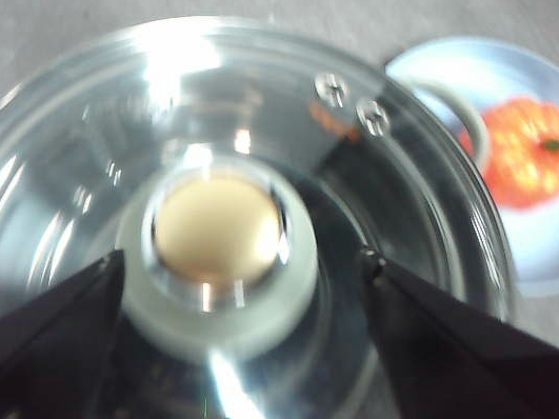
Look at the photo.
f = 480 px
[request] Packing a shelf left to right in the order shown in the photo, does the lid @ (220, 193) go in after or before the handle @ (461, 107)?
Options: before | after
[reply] before
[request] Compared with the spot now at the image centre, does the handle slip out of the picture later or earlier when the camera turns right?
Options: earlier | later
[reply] later
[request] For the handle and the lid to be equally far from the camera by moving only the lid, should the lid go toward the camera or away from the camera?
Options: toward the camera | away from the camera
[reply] away from the camera
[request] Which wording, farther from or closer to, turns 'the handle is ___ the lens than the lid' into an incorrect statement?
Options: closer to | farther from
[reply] closer to
